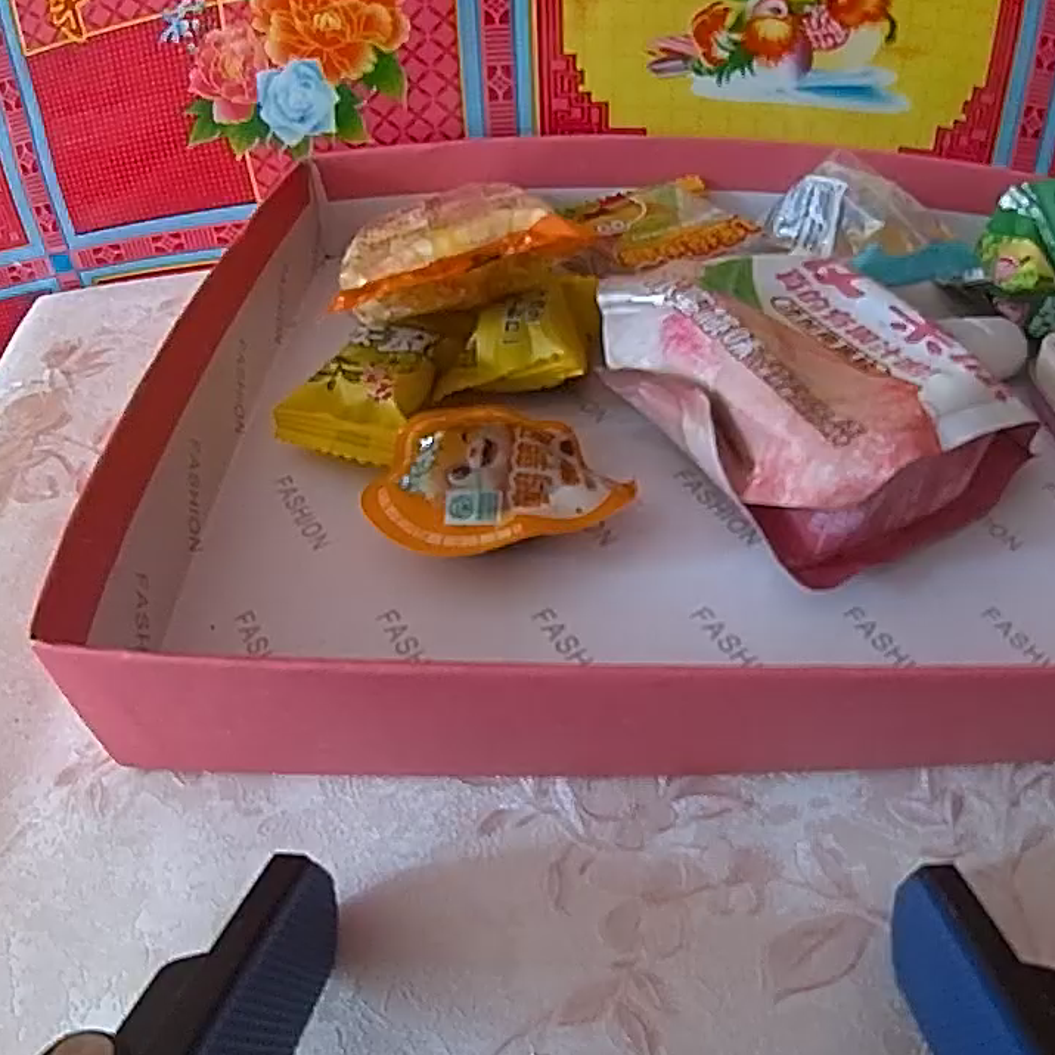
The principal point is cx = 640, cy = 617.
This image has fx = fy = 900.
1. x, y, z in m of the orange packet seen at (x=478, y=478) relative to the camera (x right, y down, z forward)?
-0.022, -0.026, 0.147
